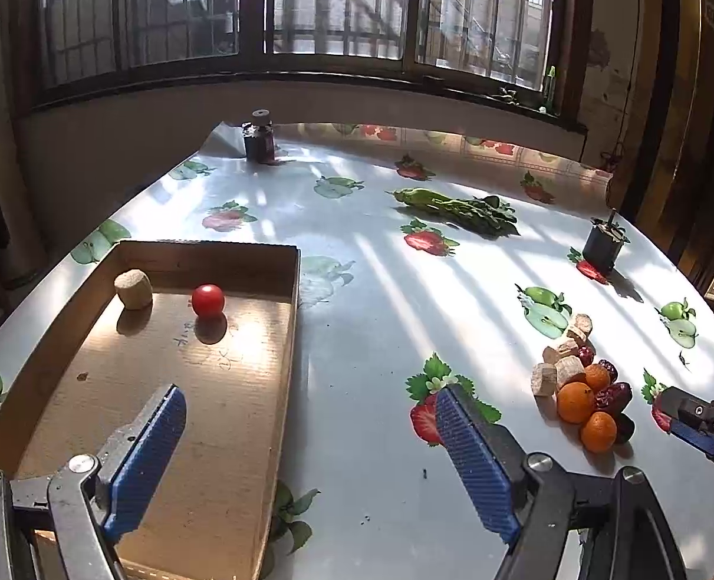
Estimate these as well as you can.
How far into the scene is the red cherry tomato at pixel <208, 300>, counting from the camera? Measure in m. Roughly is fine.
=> 0.29 meters
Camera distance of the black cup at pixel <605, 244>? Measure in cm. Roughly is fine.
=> 44 centimeters
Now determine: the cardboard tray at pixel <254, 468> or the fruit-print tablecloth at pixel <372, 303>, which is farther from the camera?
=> The fruit-print tablecloth
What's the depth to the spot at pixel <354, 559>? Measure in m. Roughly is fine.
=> 0.17 meters
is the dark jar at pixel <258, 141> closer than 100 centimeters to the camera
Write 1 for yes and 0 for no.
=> 1
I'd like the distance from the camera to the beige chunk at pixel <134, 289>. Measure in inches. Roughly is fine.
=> 11 inches
